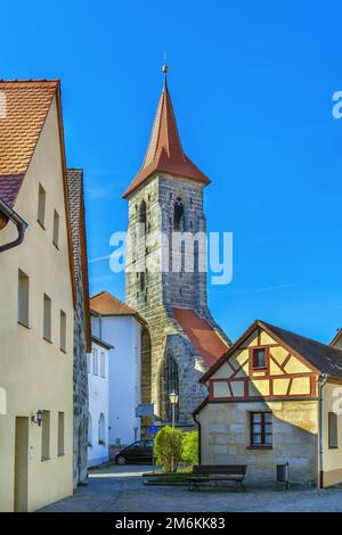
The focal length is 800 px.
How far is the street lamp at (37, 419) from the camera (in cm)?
1535.2
